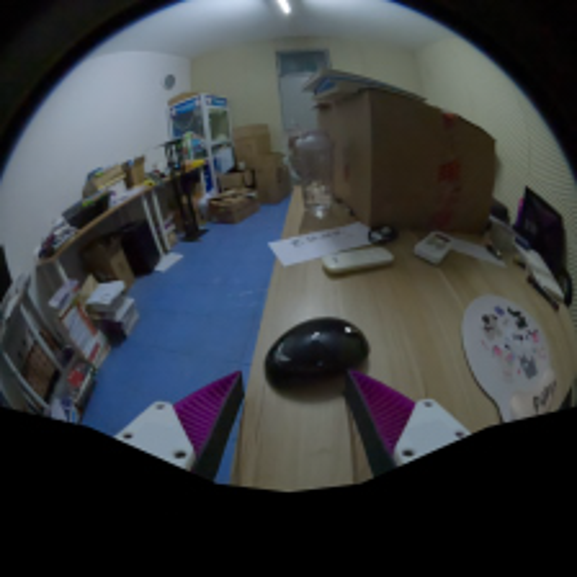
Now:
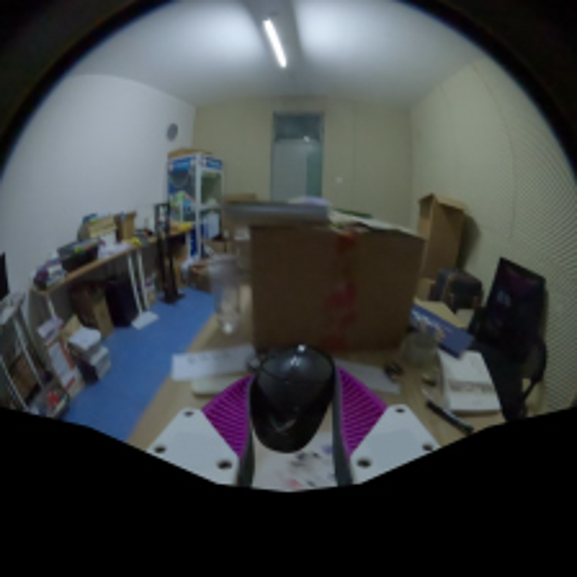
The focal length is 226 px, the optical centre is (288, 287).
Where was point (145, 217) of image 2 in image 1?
[153, 163]
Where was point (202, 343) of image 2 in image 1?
[297, 228]
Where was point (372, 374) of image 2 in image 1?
[479, 251]
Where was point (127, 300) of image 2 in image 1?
[147, 244]
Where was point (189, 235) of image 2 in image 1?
[202, 171]
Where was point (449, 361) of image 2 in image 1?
[524, 252]
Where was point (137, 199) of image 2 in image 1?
[142, 147]
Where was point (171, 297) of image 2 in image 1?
[193, 234]
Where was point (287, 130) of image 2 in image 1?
[292, 66]
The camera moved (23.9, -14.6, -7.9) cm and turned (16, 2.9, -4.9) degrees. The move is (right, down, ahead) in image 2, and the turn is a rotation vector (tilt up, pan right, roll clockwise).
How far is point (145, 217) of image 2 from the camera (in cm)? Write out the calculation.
Match in image 1: (153, 163)
Lens distortion: too large to triangulate
Depth by eye ≈ 258.2 cm
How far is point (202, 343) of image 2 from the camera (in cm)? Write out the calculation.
Match in image 1: (297, 228)
Lens distortion: too large to triangulate
Depth by eye ≈ 58.3 cm
